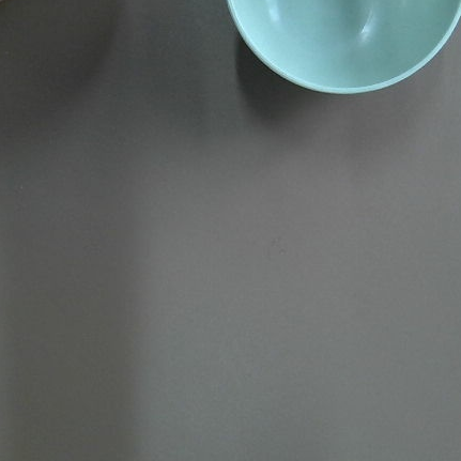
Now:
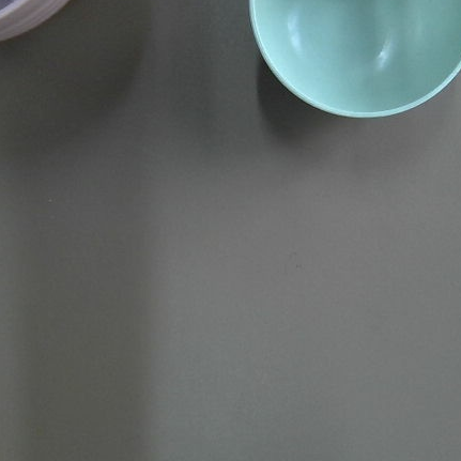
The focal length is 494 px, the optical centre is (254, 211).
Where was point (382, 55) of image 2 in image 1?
[365, 28]
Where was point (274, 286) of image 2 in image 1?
[258, 272]
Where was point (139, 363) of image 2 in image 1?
[120, 354]
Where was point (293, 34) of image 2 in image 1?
[272, 8]
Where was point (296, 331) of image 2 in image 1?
[282, 317]
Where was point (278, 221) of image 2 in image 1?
[261, 205]
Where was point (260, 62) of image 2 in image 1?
[237, 38]
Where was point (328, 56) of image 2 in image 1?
[310, 30]
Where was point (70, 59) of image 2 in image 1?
[38, 38]
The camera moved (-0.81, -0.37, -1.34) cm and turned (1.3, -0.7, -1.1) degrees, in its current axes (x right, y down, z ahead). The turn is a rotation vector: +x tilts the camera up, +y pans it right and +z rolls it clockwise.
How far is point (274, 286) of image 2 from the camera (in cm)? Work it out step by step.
In image 1: (258, 272)
Lens distortion: small
With the camera's turn undone = (258, 272) rotated by (-1.3, 0.7, 1.1) degrees = (263, 284)
Parallax in x = 263 − 274 = -11 px
Pixels from centre = 263 − 254 = 9 px
Depth = (focal length × move right − pixels from centre × move ahead) / parallax = (494 × (-0.81) − 9 × (-1.34)) / (-11) = (-400.14 − (-12.06)) / (-11) = -388.08 / (-11) = 35.3 cm
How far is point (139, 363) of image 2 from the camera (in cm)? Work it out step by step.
In image 1: (120, 354)
Lens distortion: small
With the camera's turn undone = (120, 354) rotated by (-1.3, 0.7, 1.1) degrees = (123, 363)
Parallax in x = 123 − 139 = -16 px
Pixels from centre = 123 − 254 = -131 px
Depth = (focal length × move right − pixels from centre × move ahead) / parallax = (494 × (-0.81) − (-131) × (-1.34)) / (-16) = (-400.14 − 175.54) / (-16) = -575.68 / (-16) = 36.0 cm
